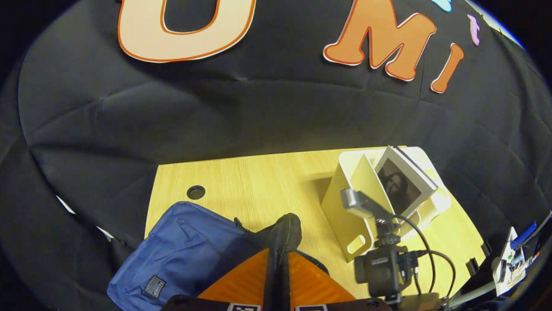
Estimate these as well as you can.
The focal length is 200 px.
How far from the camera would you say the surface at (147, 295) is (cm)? 20.0 cm
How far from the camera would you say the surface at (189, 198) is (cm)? 54.2 cm
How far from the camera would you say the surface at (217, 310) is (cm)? 5.2 cm
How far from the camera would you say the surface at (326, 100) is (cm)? 54.1 cm
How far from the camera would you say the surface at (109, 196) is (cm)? 49.6 cm
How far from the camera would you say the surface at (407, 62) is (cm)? 44.5 cm
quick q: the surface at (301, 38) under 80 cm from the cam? yep
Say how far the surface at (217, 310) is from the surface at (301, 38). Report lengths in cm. 48.3 cm
